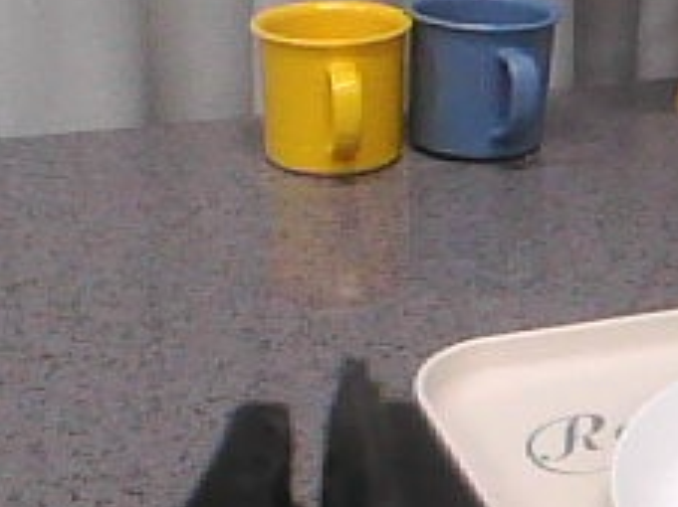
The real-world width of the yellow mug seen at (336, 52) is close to 67 mm.
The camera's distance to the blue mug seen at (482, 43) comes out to 685 mm.
